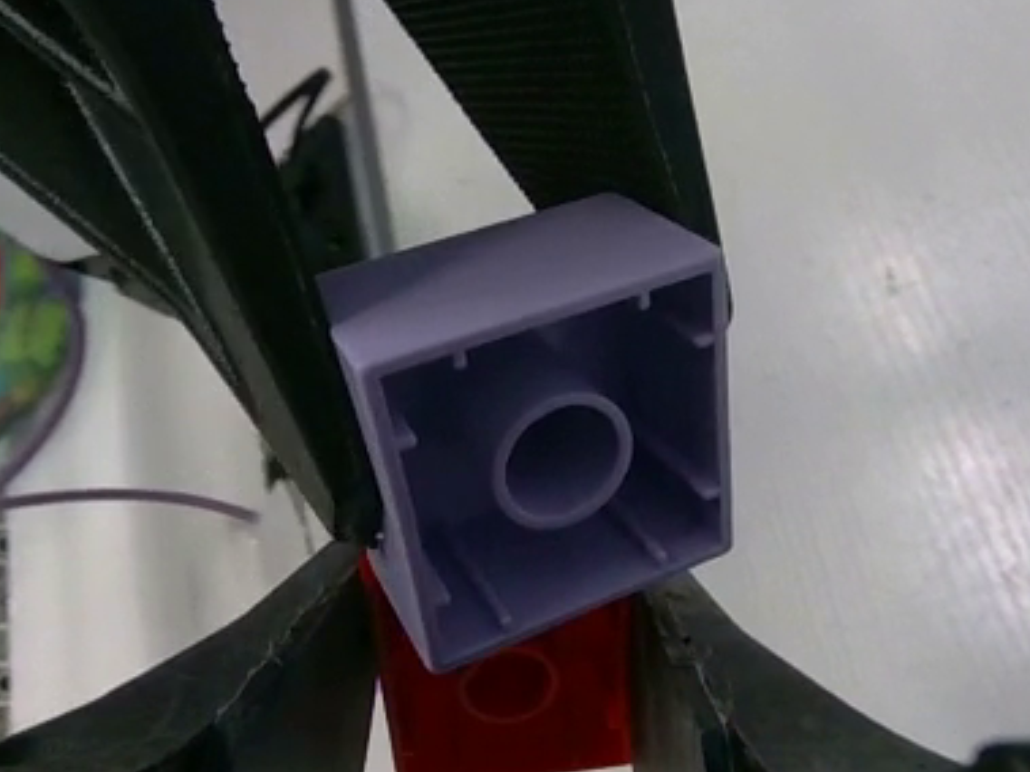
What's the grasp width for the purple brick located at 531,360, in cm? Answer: 3.4
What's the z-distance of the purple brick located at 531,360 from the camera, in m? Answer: 0.101
